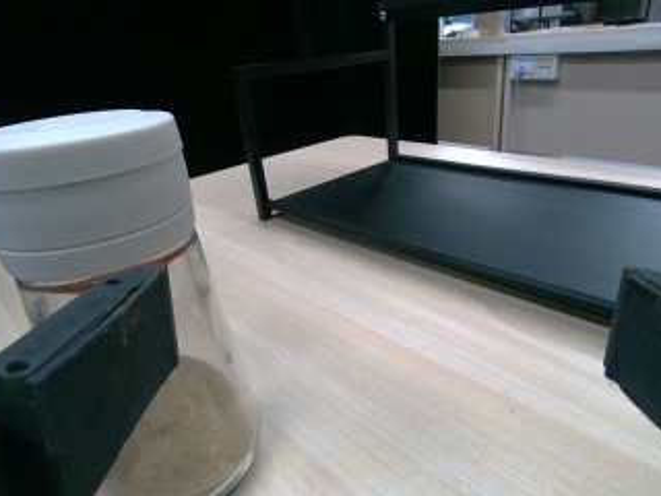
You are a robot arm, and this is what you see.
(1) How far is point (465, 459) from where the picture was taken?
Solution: 16.9 centimeters
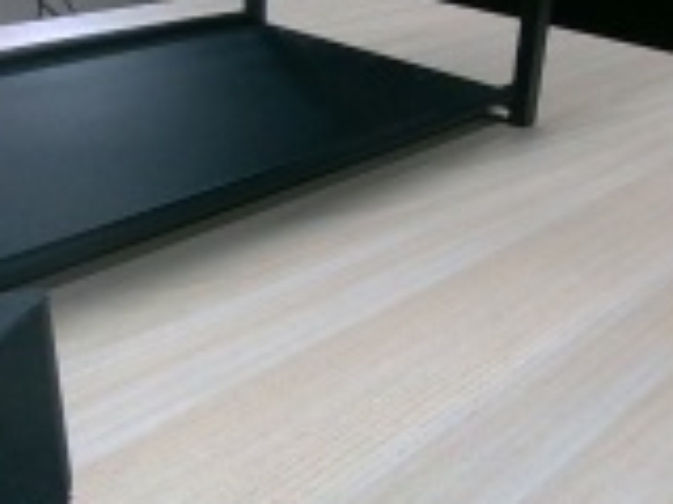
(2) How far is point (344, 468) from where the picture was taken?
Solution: 22.2 centimeters
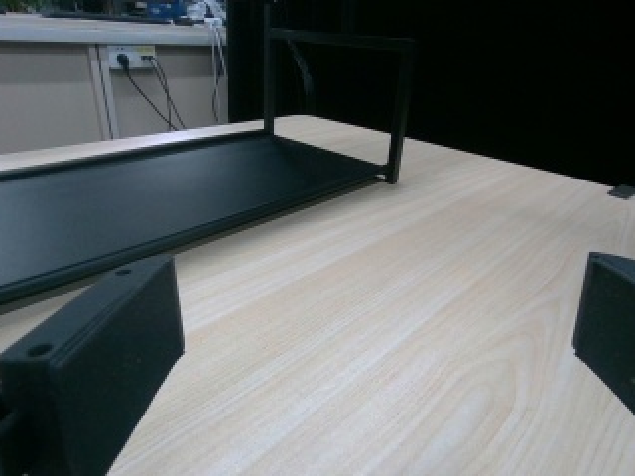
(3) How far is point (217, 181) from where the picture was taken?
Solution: 42.3 centimeters
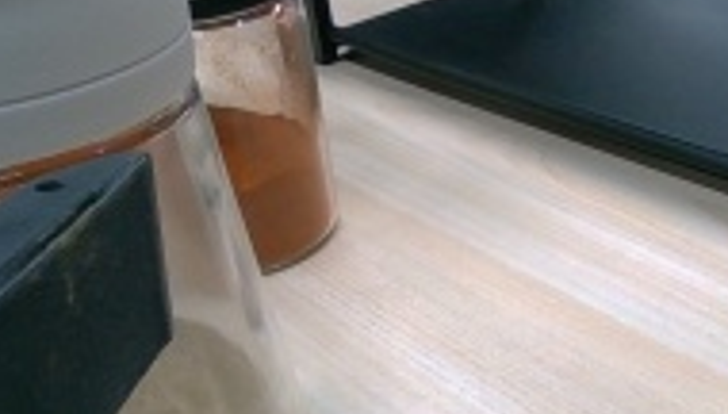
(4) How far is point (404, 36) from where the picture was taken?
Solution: 41.2 centimeters
